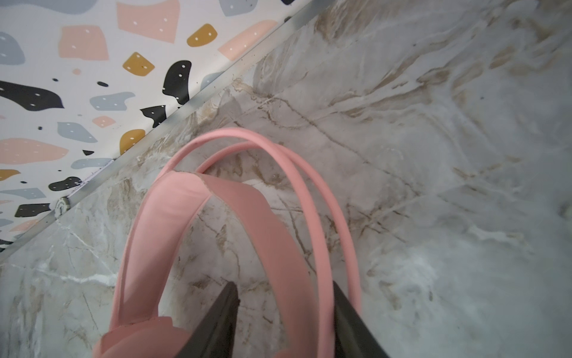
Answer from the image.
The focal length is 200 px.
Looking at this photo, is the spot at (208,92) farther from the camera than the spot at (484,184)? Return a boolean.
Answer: True
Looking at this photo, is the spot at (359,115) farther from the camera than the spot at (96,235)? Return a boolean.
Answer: False
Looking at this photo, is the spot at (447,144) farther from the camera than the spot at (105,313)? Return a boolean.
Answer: False
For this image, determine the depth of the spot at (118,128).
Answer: Approximately 234 mm.
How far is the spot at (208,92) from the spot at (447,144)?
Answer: Approximately 202 mm.
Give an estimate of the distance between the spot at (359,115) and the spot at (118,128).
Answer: Approximately 262 mm.
